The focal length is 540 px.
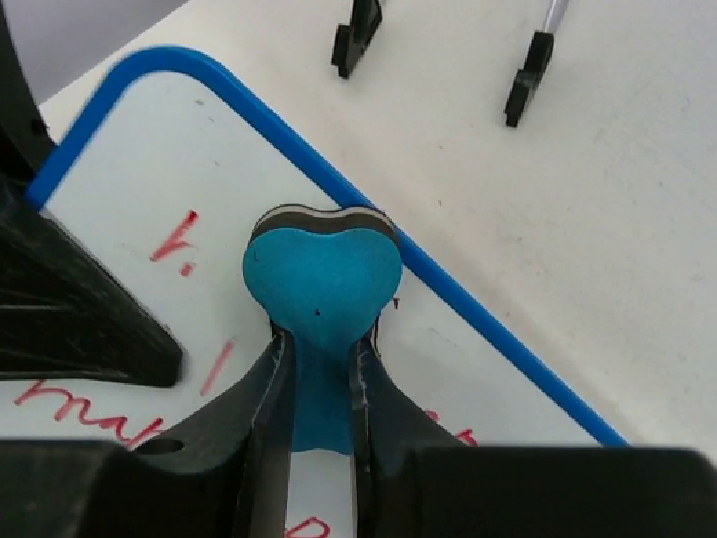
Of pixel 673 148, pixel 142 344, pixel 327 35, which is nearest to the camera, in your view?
pixel 142 344

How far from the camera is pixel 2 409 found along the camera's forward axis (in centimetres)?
17.5

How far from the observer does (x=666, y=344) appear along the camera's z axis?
1.070 feet

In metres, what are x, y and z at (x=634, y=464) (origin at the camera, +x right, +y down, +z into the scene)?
(0.017, 0.012, 0.033)

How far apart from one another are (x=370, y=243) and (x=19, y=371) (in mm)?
110

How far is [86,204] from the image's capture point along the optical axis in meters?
0.14

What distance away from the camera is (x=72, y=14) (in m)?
0.53

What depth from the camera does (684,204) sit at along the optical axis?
1.175 feet

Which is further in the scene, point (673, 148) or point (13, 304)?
point (673, 148)

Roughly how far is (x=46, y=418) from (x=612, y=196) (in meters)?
0.35

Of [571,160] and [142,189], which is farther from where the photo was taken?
[571,160]

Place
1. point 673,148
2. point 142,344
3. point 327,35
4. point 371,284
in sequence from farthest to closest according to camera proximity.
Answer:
point 327,35 → point 673,148 → point 142,344 → point 371,284

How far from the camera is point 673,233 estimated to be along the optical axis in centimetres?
35.2

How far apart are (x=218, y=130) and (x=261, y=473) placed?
89 mm

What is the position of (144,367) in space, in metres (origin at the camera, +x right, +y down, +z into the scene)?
(-0.064, 0.029, 0.159)

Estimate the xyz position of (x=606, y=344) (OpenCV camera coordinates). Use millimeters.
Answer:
(152, 46, 333)

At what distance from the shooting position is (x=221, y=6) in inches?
20.43

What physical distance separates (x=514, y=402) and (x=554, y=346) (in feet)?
0.62

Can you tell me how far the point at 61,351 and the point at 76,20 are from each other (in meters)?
0.50

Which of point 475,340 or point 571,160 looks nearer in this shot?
point 475,340

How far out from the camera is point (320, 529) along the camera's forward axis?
0.18 metres

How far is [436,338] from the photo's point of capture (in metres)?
0.16

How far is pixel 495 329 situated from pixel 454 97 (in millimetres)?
311
